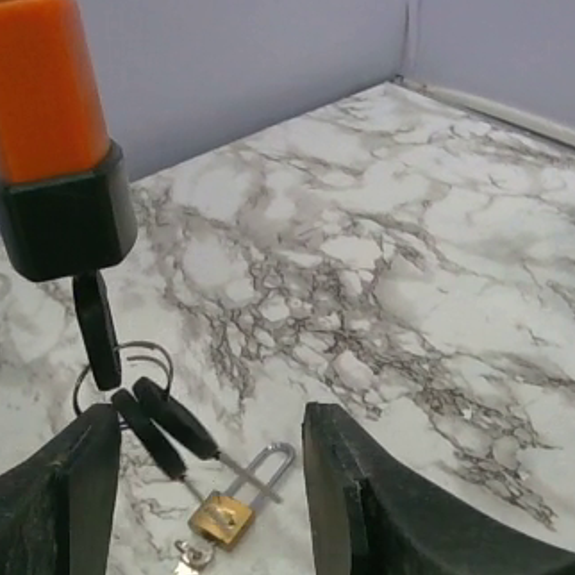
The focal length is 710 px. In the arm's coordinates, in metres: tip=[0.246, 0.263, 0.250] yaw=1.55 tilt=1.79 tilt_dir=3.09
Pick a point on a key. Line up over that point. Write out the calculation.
Key: pixel (191, 558)
Spot straight below the gripper: below the picture
Offset right in the picture ≈ -0.052 m
Offset up in the picture ≈ 0.125 m
Picture right, in the arm's axes = (cos(yaw), sin(yaw)) = (cos(1.55), sin(1.55)) = (0.021, 1.000)
Picture up, in the arm's axes = (-sin(yaw), cos(yaw)) = (-1.000, 0.021)
Move = offset right × picture right + offset up × picture up = -0.052 × (0.021, 1.000) + 0.125 × (-1.000, 0.021) = (-0.126, -0.049) m
Goal = tip + move = (0.246, 0.263) + (-0.126, -0.049) = (0.120, 0.214) m
Length of the move = √((-0.126)² + (-0.049)²) = 0.135 m
Lined up before moving (within 0.02 m)? 0.135 ≥ 0.02, so no
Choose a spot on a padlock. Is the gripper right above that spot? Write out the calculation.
Padlock: pixel (224, 516)
Spot straight below the gripper: below the picture
Offset right in the picture ≈ -0.032 m
Offset up in the picture ≈ 0.145 m
Picture right, in the arm's axes = (cos(yaw), sin(yaw)) = (cos(1.55), sin(1.55)) = (0.021, 1.000)
Picture up, in the arm's axes = (-sin(yaw), cos(yaw)) = (-1.000, 0.021)
Move = offset right × picture right + offset up × picture up = -0.032 × (0.021, 1.000) + 0.145 × (-1.000, 0.021) = (-0.146, -0.029) m
Goal = tip + move = (0.246, 0.263) + (-0.146, -0.029) = (0.100, 0.234) m
Length of the move = √((-0.146)² + (-0.029)²) = 0.149 m
Lined up (within 0.02 m)? 0.149 ≥ 0.02, so no
